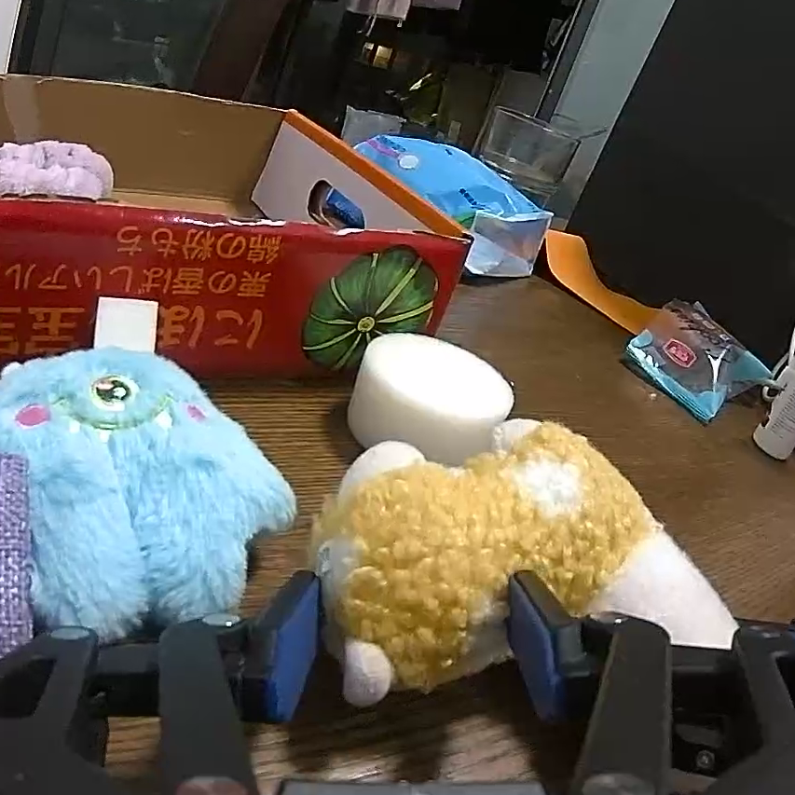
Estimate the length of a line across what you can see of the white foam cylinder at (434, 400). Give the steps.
True span ≈ 5.8 cm
Opposite edges: (355, 385), (509, 414)
Apparent span = √((509 - 355)² + (414 - 385)²) = 157 px
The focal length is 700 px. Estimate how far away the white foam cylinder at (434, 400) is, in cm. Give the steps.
Distance from the camera = focal length · true span / apparent span = 700 · 5.8 / 157 = 25.9 cm
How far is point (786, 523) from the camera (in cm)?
32.7
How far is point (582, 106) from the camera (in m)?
2.224
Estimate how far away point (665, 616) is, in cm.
16.1
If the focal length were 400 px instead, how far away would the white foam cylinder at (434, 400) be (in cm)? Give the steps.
Distance from the camera = focal length · true span / apparent span = 400 · 5.8 / 157 = 14.8 cm
